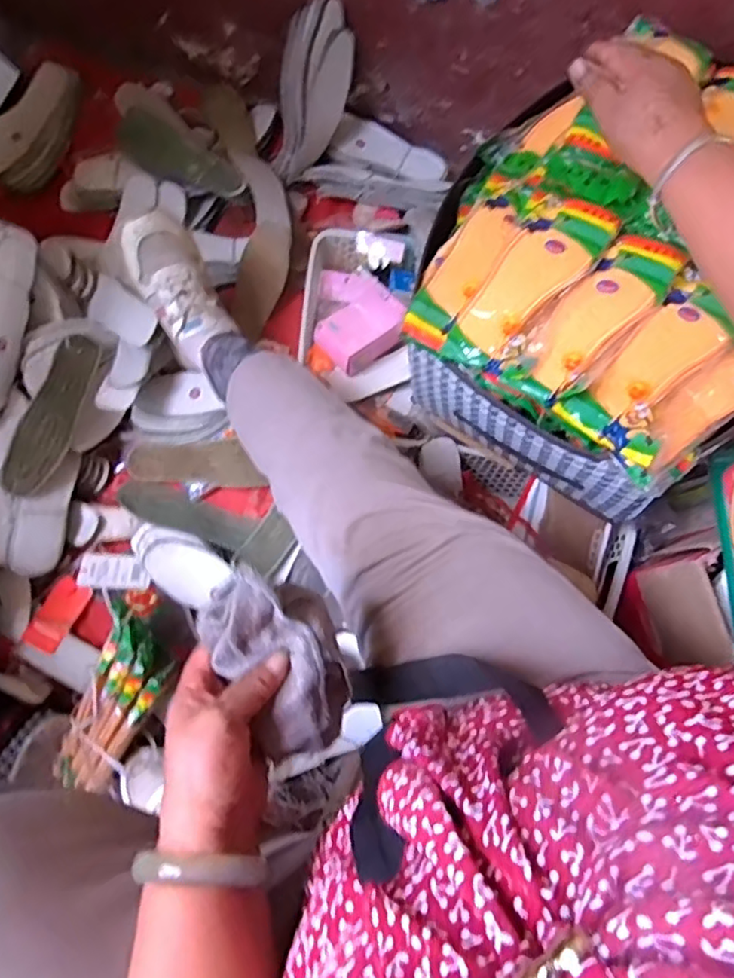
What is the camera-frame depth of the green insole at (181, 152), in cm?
88.3
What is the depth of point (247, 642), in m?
0.364
